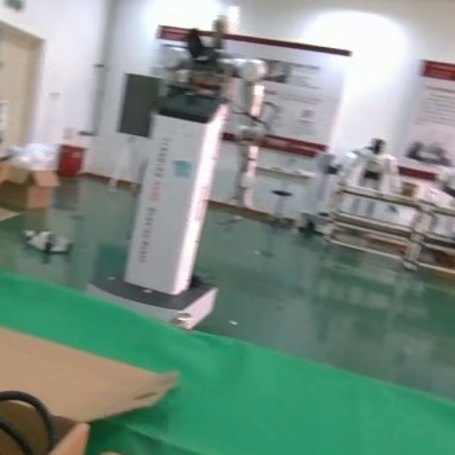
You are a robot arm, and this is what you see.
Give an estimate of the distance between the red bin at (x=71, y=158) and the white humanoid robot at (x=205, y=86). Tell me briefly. The distance is about 4870 millimetres.
